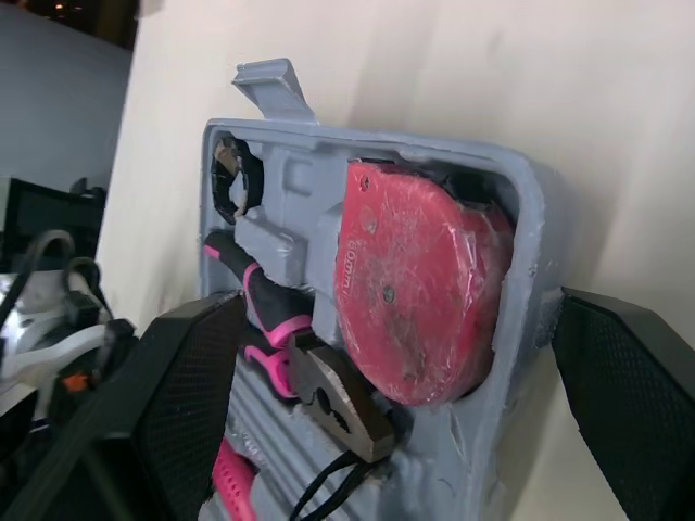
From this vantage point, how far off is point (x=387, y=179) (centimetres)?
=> 10.3 cm
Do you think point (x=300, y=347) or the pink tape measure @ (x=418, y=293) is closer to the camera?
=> the pink tape measure @ (x=418, y=293)
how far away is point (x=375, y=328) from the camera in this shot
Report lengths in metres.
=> 0.110 m
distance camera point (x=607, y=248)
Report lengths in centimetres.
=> 9.9 cm
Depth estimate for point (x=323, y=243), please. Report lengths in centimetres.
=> 13.8 cm
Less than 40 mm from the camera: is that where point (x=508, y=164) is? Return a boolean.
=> false
